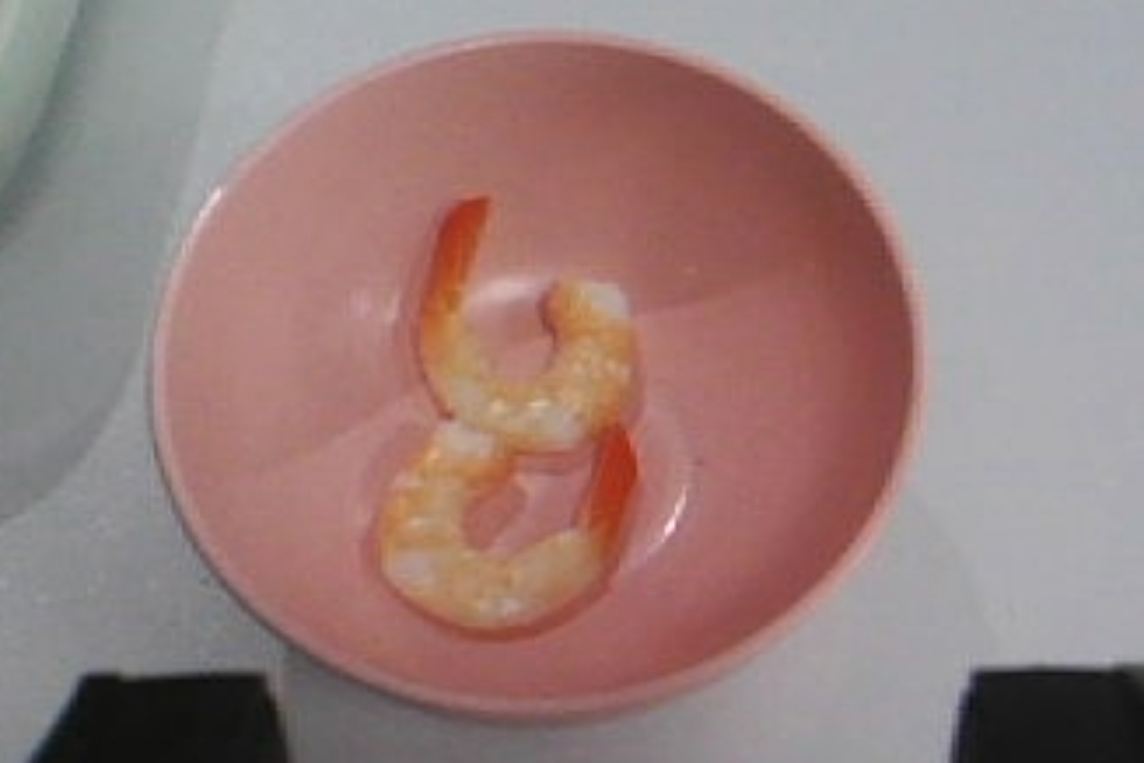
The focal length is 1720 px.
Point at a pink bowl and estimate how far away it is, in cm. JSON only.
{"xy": [634, 166], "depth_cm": 34.7}
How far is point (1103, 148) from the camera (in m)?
0.39
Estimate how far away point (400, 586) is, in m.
0.33
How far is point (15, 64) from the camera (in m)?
0.34
